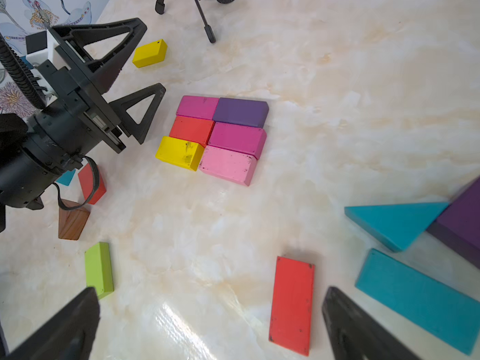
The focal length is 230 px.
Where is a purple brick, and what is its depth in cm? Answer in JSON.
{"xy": [234, 111], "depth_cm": 26.6}
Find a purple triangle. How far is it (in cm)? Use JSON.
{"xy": [467, 227], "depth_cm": 13.9}
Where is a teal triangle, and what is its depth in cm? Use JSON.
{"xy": [394, 224], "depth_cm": 15.5}
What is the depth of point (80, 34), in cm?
19.7
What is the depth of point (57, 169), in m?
0.229
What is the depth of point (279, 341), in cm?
17.7
